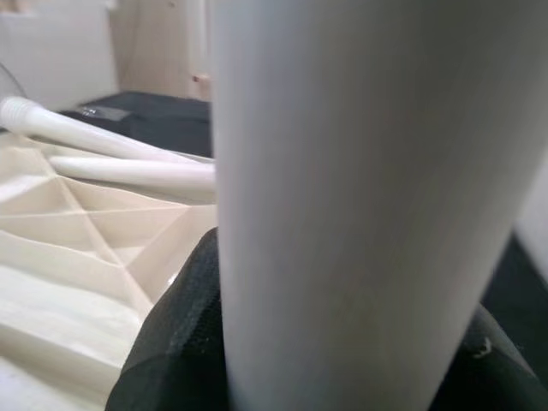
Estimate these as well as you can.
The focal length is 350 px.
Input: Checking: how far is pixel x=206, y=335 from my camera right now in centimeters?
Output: 5.7
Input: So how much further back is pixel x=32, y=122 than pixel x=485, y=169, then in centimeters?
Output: 28.6
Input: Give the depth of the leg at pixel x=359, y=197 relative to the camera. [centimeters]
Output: 4.9
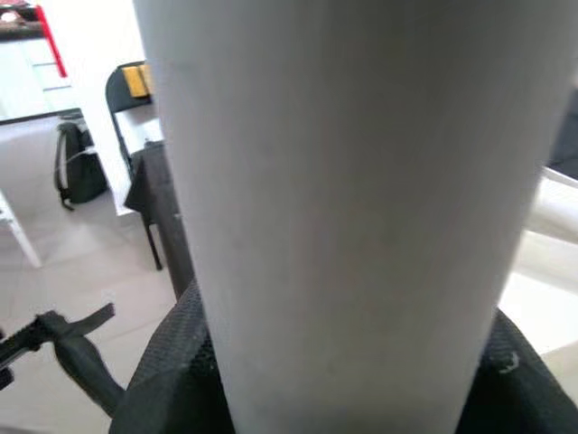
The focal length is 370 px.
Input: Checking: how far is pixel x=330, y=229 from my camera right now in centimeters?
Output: 4.5
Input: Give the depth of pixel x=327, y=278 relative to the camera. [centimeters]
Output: 4.8
